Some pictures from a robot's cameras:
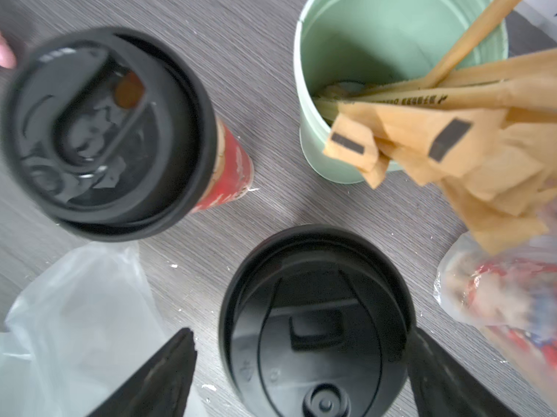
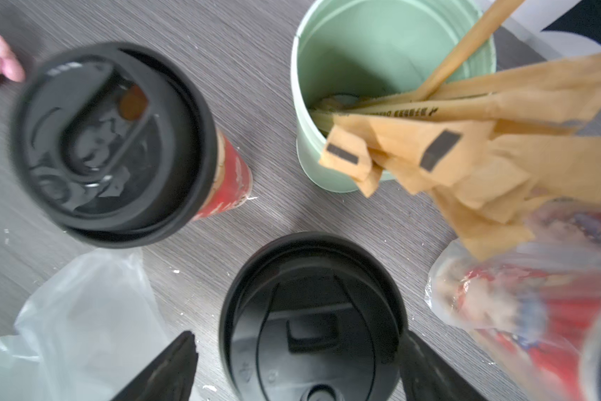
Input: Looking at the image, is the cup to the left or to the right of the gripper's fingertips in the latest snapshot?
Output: left
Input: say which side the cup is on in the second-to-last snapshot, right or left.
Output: left
